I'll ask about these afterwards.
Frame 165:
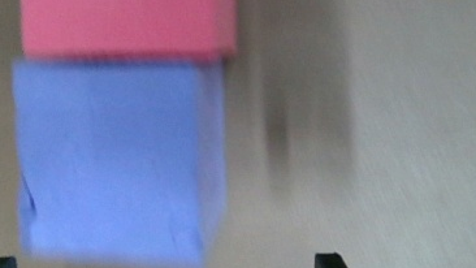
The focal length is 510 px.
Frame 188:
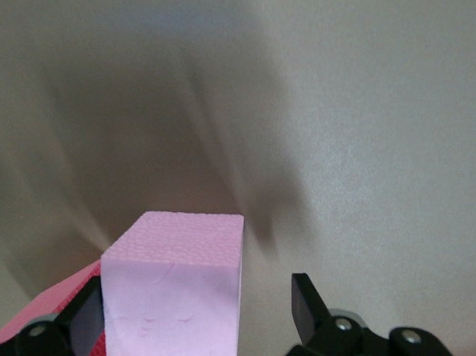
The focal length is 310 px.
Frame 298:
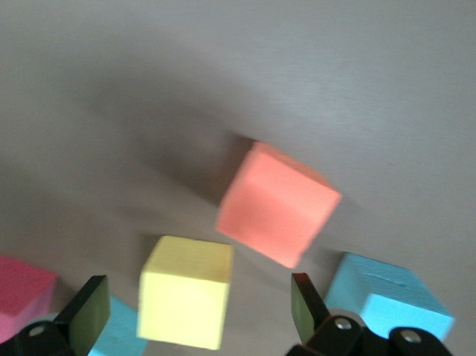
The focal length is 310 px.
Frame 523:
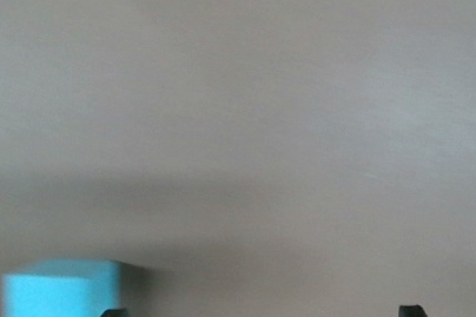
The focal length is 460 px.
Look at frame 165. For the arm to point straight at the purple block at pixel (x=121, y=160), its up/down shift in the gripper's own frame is 0.04 m up.
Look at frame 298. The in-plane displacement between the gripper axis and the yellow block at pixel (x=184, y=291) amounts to 0.02 m to the left and 0.04 m down.
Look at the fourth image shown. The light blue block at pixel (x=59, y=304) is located 0.25 m from the end effector's fingertips.
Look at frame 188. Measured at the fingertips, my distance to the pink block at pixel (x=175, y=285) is 0.04 m.
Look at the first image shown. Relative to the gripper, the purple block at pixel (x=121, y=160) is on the left.
